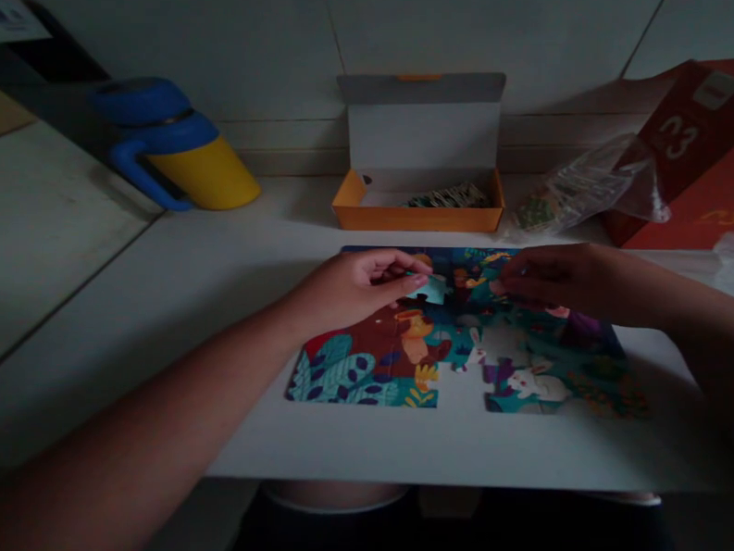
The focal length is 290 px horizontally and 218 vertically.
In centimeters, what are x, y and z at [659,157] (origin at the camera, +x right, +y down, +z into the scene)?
(29.8, -15.8, 22.6)

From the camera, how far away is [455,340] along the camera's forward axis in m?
0.289

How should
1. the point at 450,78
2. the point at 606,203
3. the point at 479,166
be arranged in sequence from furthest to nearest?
the point at 479,166
the point at 450,78
the point at 606,203

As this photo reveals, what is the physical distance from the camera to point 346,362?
0.989 feet

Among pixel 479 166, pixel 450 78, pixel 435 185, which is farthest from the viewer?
pixel 435 185

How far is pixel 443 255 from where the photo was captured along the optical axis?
0.358 meters

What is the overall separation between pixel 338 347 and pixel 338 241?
0.612 ft

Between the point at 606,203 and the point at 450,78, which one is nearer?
the point at 606,203

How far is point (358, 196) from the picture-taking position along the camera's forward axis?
459 mm

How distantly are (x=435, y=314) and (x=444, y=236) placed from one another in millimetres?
145

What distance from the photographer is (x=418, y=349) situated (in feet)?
0.955

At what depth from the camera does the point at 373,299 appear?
26.4 cm

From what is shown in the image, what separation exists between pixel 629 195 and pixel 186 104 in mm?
536

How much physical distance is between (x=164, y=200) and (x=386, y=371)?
42.9 centimetres

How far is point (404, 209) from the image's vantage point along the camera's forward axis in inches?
14.77

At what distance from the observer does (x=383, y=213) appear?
38.6 cm

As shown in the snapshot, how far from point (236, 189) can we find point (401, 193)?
257 millimetres

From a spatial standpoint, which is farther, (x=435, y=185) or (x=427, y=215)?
(x=435, y=185)

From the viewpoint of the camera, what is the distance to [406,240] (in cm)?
38.2

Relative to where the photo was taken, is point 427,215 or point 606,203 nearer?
point 606,203

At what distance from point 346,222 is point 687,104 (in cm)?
40.4

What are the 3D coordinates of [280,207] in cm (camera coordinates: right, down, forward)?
(-13.7, -14.6, 48.5)

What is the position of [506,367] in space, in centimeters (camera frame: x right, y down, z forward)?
(13.1, 11.4, 26.4)
